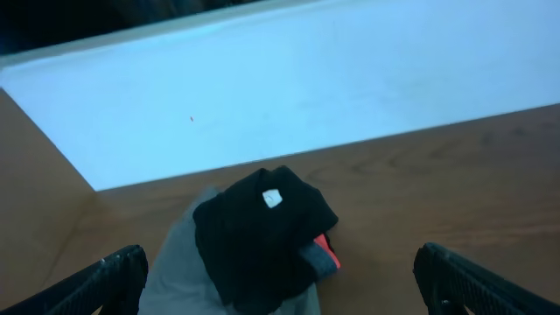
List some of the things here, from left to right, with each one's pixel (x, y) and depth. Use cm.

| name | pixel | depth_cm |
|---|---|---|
| gray cloth | [178, 282] | 46.1 |
| black cloth | [248, 249] | 43.9 |

